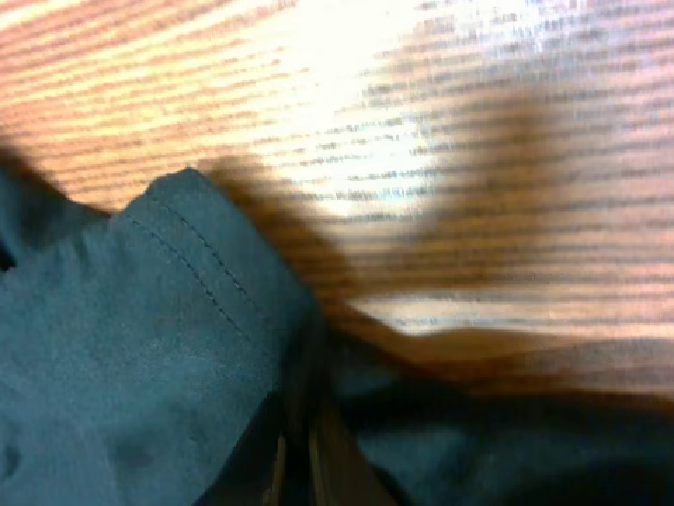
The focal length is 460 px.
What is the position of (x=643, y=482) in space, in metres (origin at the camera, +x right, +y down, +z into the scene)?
(0.068, 0.051, 0.108)

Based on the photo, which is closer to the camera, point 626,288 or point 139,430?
point 626,288

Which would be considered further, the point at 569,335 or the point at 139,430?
the point at 139,430

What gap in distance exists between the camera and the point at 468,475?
0.375 ft

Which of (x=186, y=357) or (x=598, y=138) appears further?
(x=186, y=357)

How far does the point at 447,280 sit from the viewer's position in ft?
0.380

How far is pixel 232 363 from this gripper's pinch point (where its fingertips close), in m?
0.032

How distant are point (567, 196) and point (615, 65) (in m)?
0.027

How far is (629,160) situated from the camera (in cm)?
10.0

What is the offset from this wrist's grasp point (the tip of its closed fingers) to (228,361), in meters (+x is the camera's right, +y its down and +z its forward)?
(-0.020, -0.005, 0.025)

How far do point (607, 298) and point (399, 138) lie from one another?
0.060 metres

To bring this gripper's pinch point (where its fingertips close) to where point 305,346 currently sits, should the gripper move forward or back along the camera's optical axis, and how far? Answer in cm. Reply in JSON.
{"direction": "forward", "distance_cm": 2.3}

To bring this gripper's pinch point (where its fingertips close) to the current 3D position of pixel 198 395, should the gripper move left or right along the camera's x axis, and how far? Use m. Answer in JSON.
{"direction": "left", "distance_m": 0.031}

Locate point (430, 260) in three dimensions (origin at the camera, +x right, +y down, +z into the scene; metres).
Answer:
(0.023, 0.002, 0.115)

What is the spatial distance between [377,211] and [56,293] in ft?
0.304

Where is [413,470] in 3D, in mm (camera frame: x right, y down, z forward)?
(19, 55, 117)

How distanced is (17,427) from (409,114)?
171 mm

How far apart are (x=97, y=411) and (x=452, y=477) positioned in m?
0.105

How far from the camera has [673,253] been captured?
0.103 metres

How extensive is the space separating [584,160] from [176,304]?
10.3 cm

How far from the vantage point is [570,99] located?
0.100 meters

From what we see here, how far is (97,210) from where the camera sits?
13.6 centimetres

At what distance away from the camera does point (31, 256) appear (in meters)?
0.129

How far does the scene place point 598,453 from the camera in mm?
109

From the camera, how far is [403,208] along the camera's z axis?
0.114 m
